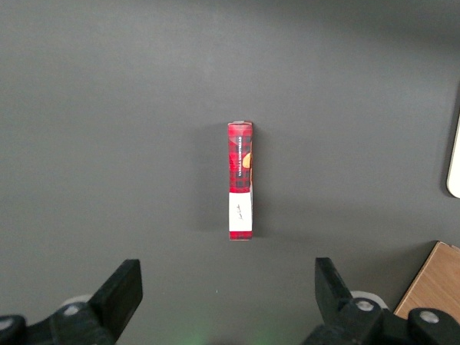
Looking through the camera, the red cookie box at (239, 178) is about 20.7 inches away.
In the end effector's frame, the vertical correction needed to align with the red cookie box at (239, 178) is 1.3 inches down.
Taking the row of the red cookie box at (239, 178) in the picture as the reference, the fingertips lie below it.
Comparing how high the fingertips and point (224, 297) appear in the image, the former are higher.
